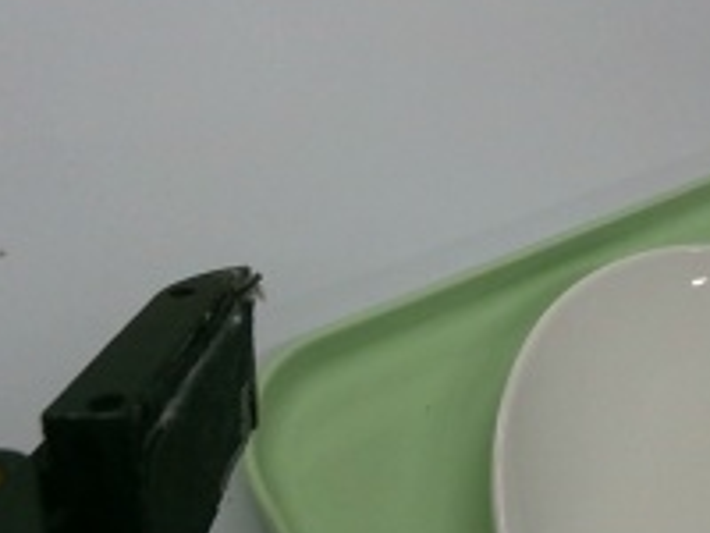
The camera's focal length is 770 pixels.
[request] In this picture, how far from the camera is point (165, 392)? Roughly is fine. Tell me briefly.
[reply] Depth: 7 centimetres.
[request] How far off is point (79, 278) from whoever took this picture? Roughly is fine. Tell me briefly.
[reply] 22 centimetres.
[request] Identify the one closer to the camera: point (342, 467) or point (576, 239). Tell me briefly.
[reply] Pretty sure it's point (342, 467).
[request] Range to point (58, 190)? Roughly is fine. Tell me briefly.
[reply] That's 24 centimetres.
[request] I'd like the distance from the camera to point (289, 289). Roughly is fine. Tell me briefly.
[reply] Approximately 23 centimetres.
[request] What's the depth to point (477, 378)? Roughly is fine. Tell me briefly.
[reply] Point (477, 378) sits about 22 centimetres away.
